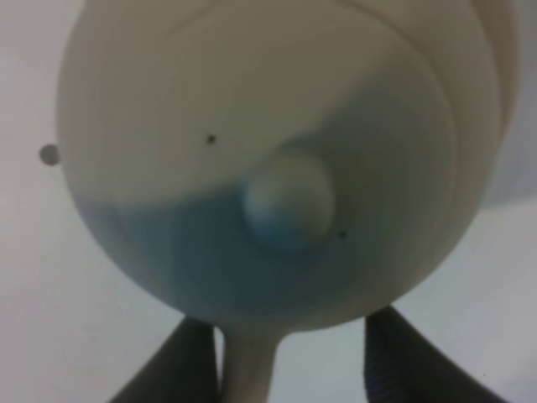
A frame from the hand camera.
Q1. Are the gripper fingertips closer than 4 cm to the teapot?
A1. No

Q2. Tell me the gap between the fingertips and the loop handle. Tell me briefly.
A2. Around 1.7 cm, I'd say.

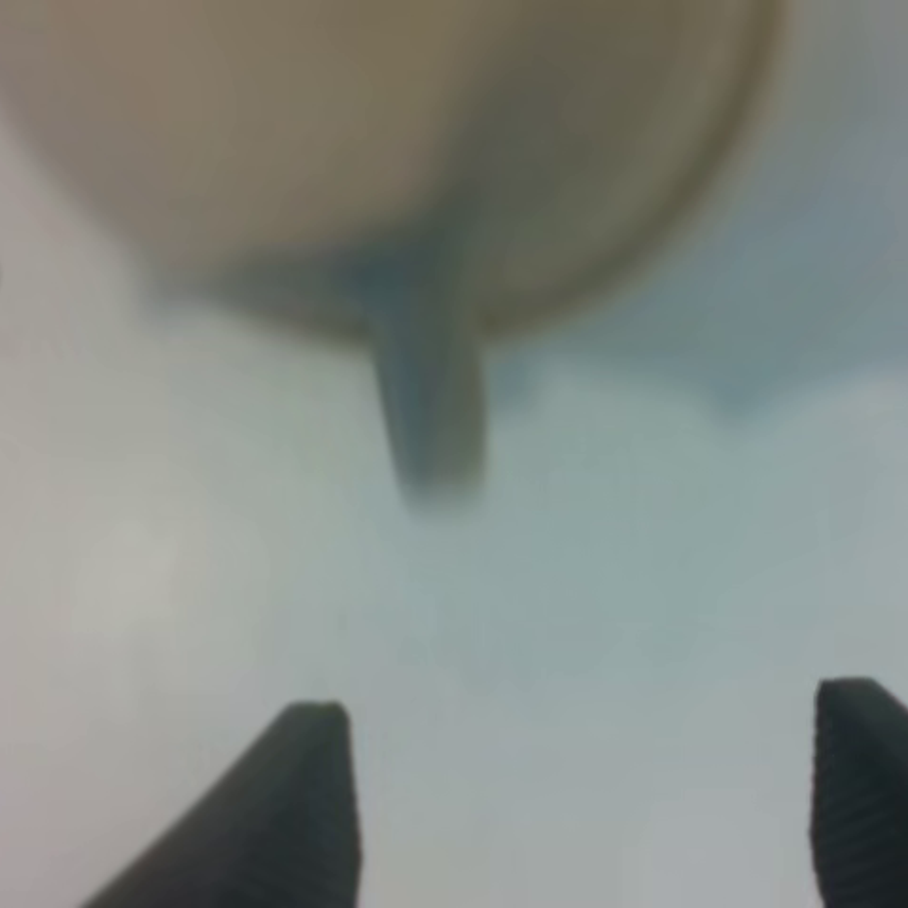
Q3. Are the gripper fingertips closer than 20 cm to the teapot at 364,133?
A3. Yes

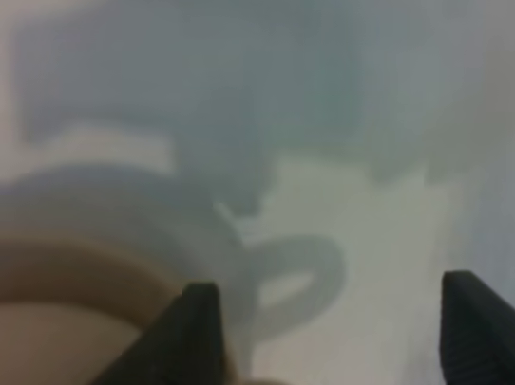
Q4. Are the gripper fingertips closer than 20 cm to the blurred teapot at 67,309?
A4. Yes

